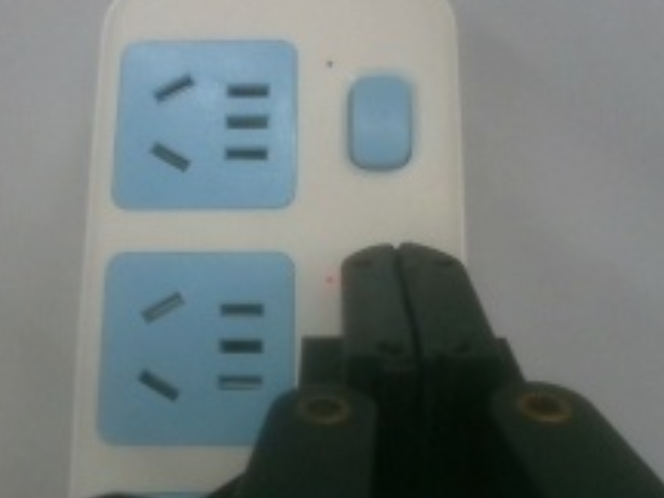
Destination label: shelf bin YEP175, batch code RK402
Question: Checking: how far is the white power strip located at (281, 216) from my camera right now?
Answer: about 123 millimeters

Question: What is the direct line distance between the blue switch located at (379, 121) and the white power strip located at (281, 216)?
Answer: about 26 millimeters

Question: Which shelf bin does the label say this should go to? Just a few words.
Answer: Shelf bin YEP175

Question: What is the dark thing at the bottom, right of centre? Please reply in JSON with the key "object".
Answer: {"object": "gripper jaws"}

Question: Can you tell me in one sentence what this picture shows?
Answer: A dark two-fingered gripper hovers over a white power strip with blue socket panels, on a plain greyish surface.

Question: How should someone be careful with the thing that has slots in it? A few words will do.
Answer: Keep metal and water out of its slots.

